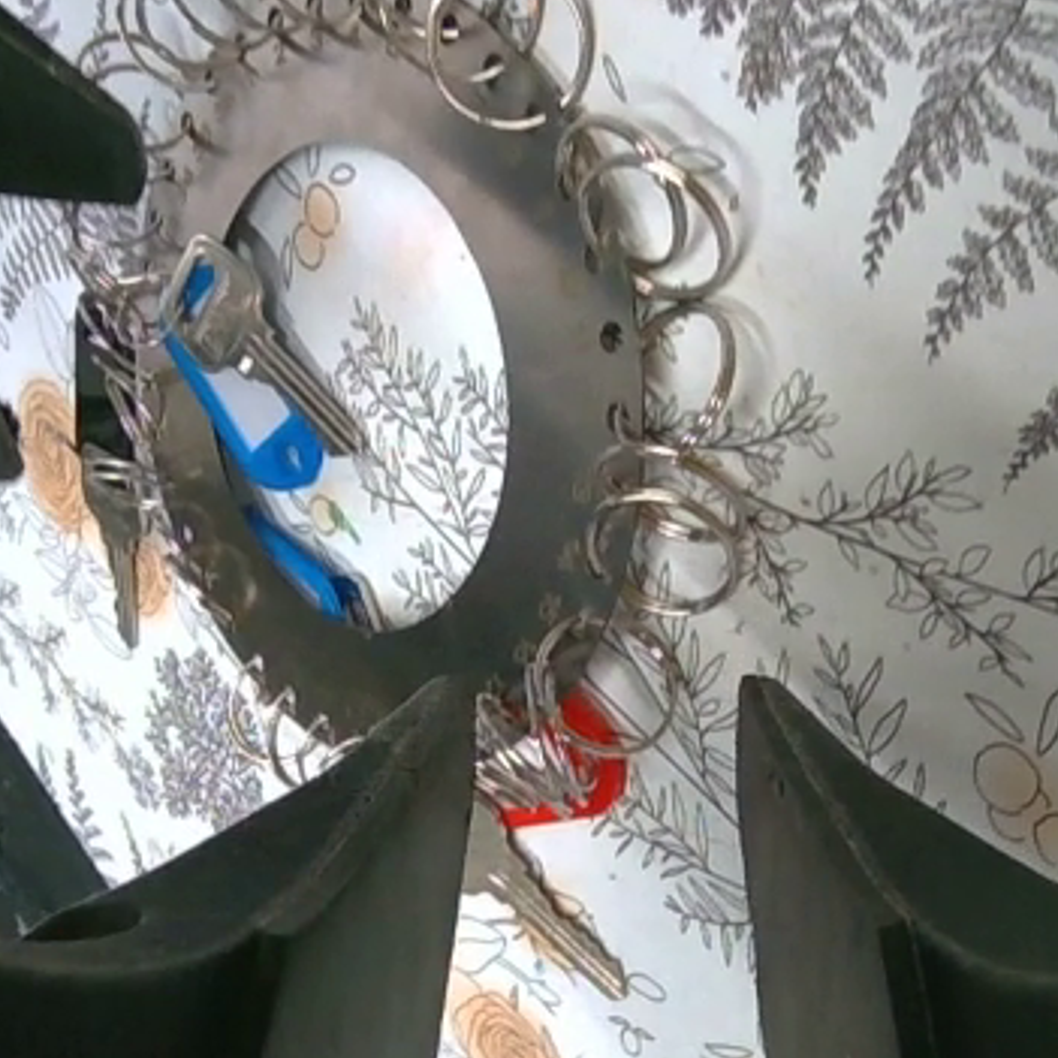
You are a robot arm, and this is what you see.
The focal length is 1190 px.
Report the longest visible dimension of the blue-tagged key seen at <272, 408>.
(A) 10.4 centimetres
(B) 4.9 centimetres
B

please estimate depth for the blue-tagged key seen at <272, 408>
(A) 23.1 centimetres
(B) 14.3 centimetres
A

